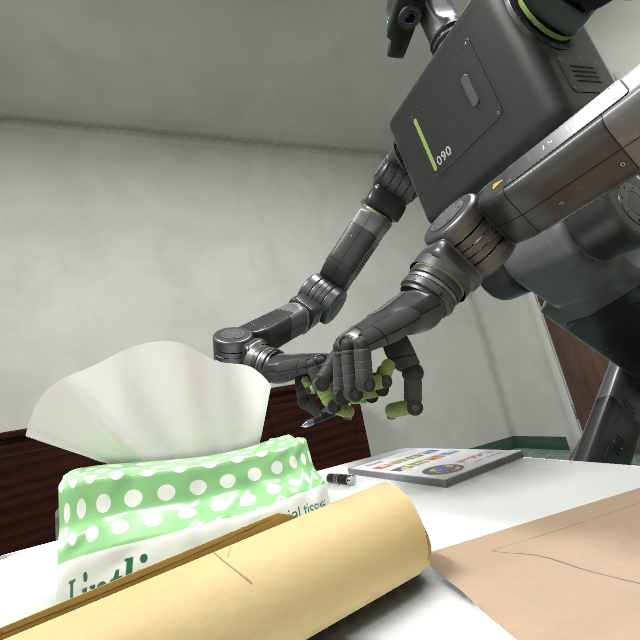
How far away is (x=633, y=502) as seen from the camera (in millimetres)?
244

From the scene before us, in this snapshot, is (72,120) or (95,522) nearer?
(95,522)

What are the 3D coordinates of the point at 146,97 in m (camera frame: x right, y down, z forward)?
(-1.064, -1.364, 2.223)

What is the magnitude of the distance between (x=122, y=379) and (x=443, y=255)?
316 mm

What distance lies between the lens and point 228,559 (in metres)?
0.159

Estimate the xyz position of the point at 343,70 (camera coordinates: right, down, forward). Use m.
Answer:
(0.149, -1.581, 2.298)

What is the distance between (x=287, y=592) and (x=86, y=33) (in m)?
2.555

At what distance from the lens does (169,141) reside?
8.243 ft

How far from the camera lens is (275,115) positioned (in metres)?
2.544

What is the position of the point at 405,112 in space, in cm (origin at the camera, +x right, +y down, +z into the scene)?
(16.2, -39.4, 68.8)

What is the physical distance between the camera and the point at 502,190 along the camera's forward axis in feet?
1.067

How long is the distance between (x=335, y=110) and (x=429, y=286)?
8.825 feet

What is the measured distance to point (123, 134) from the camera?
2.412 meters

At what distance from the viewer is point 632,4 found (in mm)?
1891

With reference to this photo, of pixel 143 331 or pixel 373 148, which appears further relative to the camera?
pixel 373 148

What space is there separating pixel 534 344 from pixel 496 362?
0.379 meters

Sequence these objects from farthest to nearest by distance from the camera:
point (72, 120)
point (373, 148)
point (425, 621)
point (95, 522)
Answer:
point (373, 148) > point (72, 120) > point (95, 522) > point (425, 621)

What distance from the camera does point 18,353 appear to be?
1.884 metres

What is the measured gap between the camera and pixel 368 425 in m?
2.434

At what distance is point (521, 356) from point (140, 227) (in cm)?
278.8

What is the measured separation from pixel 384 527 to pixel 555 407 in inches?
111.34

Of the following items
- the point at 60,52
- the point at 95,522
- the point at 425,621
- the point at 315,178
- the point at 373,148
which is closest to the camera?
the point at 425,621

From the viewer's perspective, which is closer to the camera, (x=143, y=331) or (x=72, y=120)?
(x=143, y=331)
